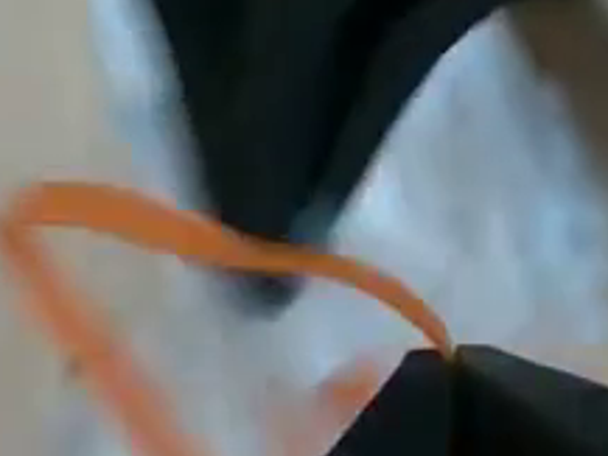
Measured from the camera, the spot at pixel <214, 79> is 0.15 metres away.
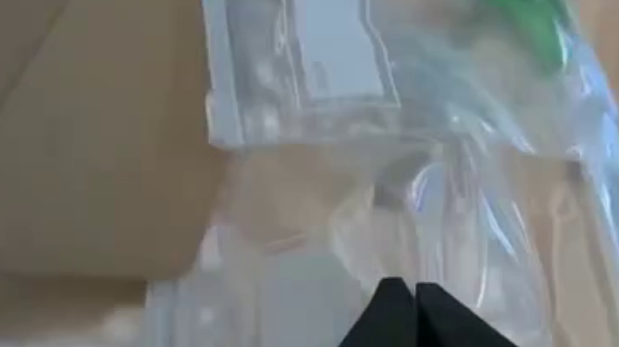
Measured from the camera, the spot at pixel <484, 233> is 0.16 metres away.
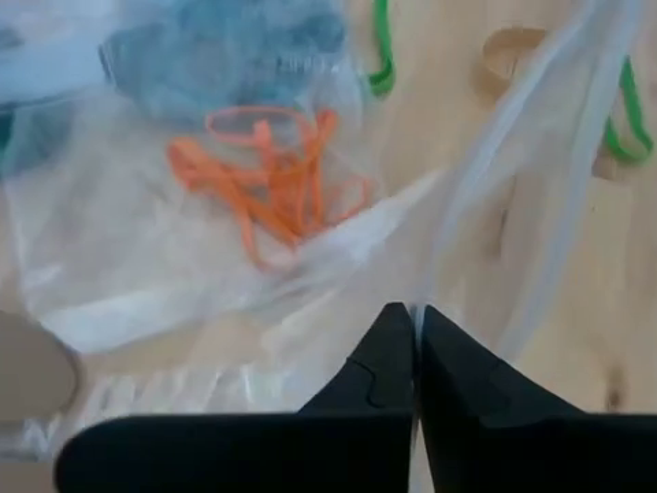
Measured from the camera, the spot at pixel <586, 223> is 0.22 metres away.
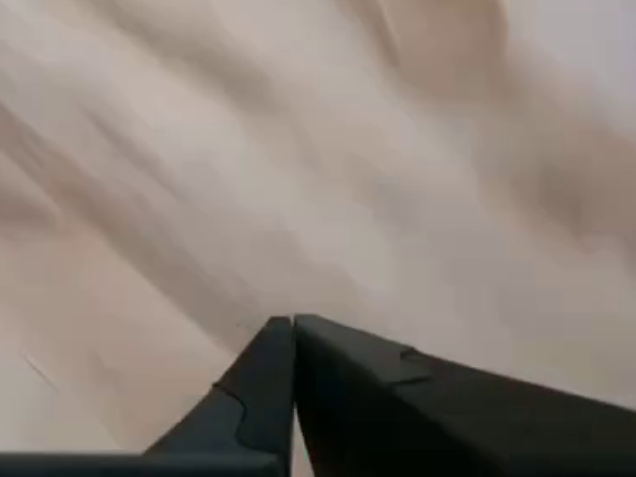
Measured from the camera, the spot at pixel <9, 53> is 0.18 metres away.
